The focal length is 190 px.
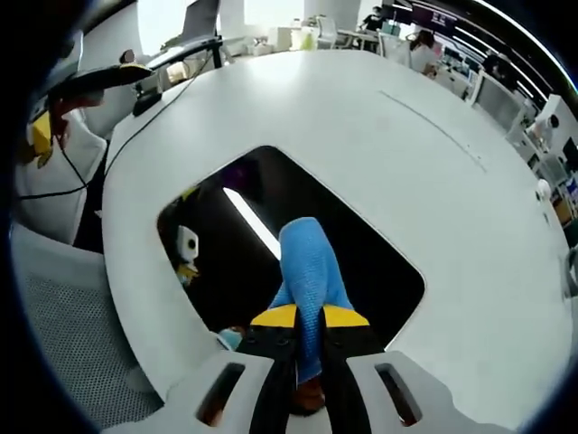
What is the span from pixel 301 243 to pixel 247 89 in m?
0.351

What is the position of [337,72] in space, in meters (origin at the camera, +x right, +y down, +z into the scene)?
(0.099, -0.384, 0.379)

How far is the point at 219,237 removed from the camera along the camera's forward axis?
15.2 centimetres

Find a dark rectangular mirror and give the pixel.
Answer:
(343, 245)

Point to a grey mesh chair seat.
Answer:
(72, 343)

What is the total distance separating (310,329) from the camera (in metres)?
0.092

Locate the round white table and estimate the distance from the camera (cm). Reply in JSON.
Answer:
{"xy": [433, 154], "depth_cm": 22.9}

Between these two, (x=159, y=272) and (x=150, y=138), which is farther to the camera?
(x=150, y=138)

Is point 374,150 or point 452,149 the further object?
point 452,149

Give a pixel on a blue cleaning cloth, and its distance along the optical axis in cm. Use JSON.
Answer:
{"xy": [308, 262], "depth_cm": 11.8}

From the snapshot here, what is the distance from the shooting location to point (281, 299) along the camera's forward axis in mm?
117

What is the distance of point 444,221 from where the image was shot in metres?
0.171

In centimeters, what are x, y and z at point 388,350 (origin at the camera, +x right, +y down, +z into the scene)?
(7.0, 10.0, 11.1)

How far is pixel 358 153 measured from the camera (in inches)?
8.35

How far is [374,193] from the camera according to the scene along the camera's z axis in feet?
0.603

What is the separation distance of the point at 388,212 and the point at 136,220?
0.276m

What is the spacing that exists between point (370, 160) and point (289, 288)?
6.80 inches

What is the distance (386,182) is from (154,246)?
0.824 ft

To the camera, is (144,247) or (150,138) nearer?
(144,247)

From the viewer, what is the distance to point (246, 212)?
16.4 cm

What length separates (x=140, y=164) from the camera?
0.208 m
